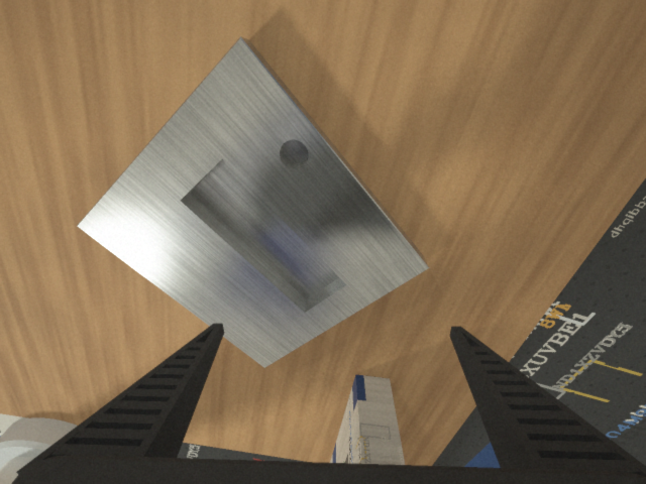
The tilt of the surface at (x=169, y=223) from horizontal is 0°.
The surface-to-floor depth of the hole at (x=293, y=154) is 1.0 centimetres.
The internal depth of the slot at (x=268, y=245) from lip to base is 1.1 centimetres.
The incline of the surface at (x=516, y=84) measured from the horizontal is 0°.
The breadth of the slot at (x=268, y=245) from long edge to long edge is 2.9 centimetres.
